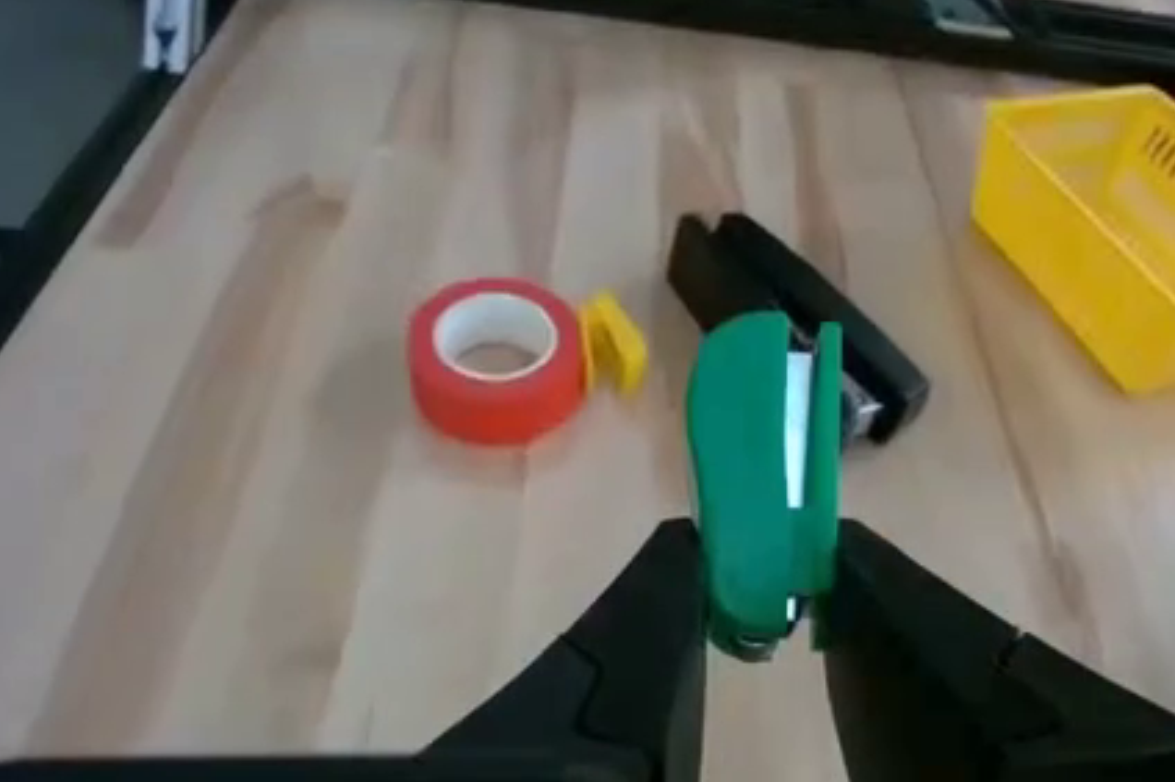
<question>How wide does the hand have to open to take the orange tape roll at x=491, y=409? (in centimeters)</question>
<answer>5.9 cm</answer>
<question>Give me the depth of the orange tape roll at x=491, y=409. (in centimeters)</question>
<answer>30.6 cm</answer>
